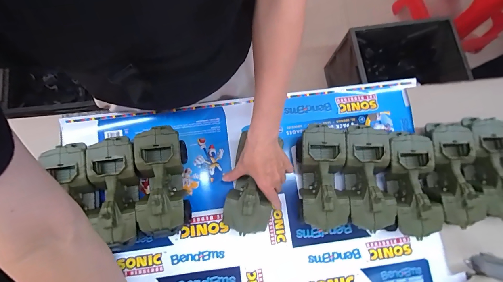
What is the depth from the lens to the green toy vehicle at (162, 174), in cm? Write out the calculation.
Opposite edges: (158, 126), (166, 235)
True size parallel to the image plane ≈ 20.0 cm
Size in pixels = √((166 - 158)² + (235 - 126)²) = 109 px
Focal length ≈ 260 px
Distance = focal length · true size / size in pixels = 260 · 20.0 / 109 = 47.7 cm
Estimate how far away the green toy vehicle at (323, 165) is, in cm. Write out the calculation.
Opposite edges: (319, 124), (325, 230)
True size parallel to the image plane ≈ 19.8 cm
Size in pixels = √((325 - 319)² + (230 - 124)²) = 106 px
Distance = focal length · true size / size in pixels = 260 · 19.8 / 106 = 48.6 cm
